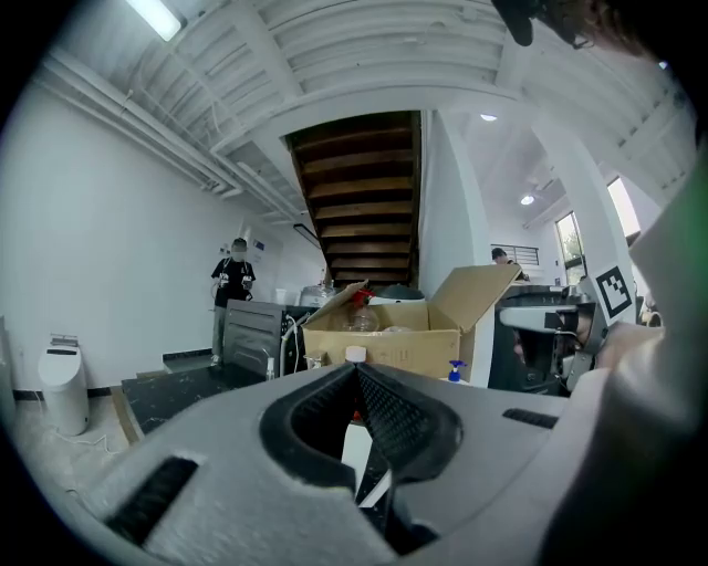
farther one between the spot at <405, 312> and the spot at <361, 433>: the spot at <405, 312>
more distant: the spot at <384, 322> or the spot at <313, 218>: the spot at <313, 218>
far object the spot at <292, 265> vs the spot at <364, 224>: the spot at <292, 265>
